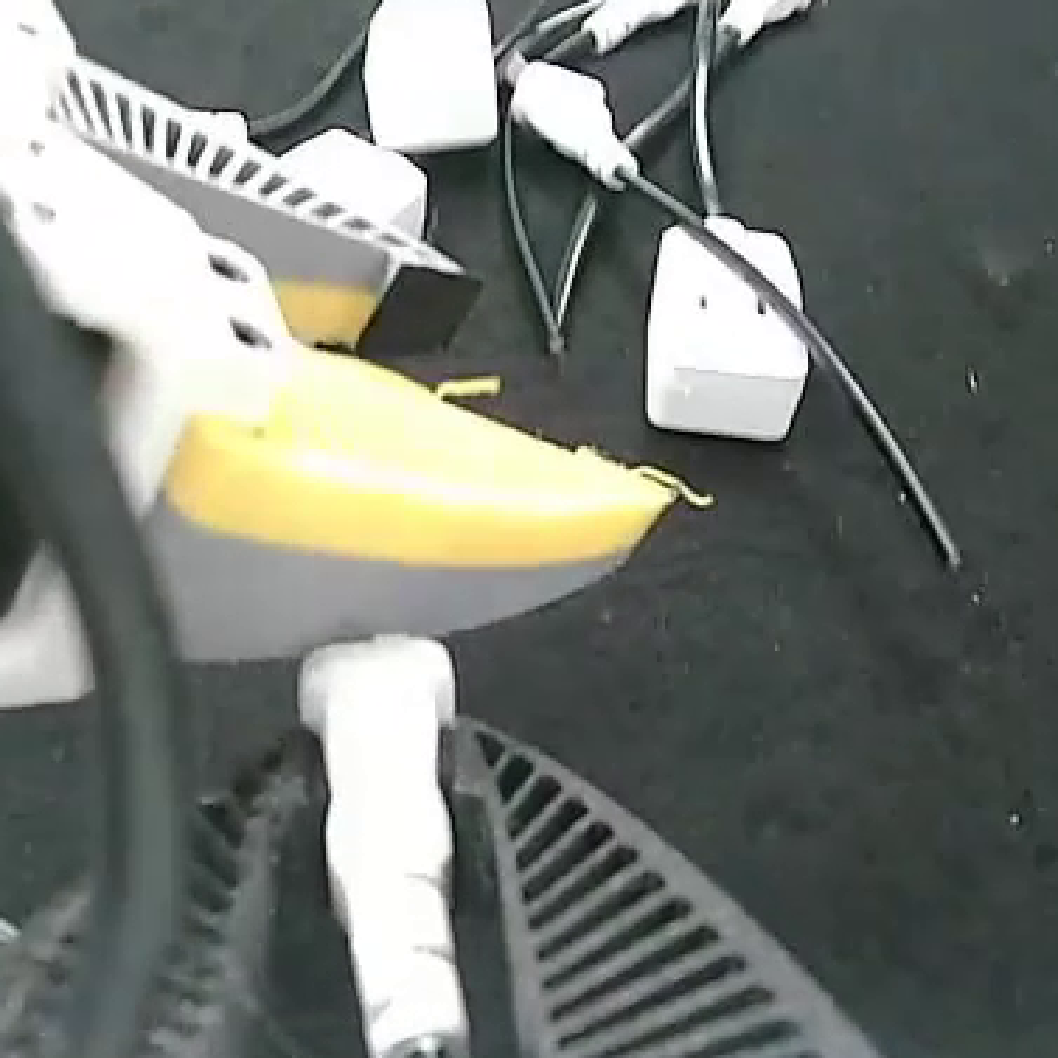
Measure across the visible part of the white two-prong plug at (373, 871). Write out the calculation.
True span ~ 1.1 cm
Opposite edges: (329, 873), (453, 869)
Span in pixels = sqrt((453 - 329)**2 + (873 - 869)**2) = 124 px
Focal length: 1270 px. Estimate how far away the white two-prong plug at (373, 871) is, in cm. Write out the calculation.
Depth = focal length * true span / span in pixels = 1270 * 1.1 / 124 = 11.3 cm
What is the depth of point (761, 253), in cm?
27.0
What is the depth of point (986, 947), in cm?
20.4
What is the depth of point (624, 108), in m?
0.330
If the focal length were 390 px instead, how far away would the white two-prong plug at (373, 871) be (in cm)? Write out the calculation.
Depth = focal length * true span / span in pixels = 390 * 1.1 / 124 = 3.5 cm
